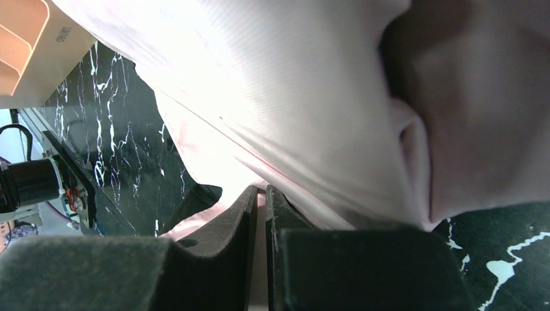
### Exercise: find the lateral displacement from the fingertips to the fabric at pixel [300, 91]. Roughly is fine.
right 18 millimeters

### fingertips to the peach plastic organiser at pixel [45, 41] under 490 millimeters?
yes

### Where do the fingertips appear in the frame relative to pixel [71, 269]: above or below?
above

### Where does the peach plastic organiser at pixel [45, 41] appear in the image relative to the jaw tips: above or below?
above

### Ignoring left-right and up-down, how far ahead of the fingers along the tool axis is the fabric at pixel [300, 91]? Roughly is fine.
13 millimeters

